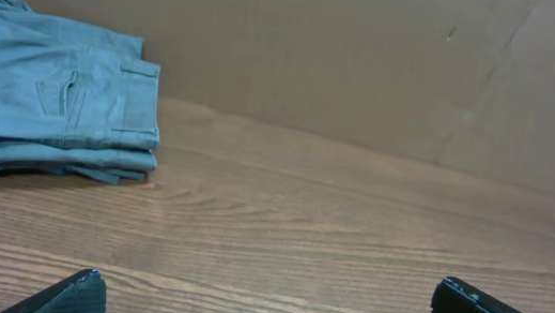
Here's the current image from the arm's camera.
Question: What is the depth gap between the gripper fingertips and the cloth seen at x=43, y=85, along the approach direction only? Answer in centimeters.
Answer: 31.2 cm.

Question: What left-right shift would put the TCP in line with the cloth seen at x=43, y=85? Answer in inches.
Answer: Left: 10.0 in.

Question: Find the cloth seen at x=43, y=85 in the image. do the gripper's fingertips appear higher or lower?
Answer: Lower.

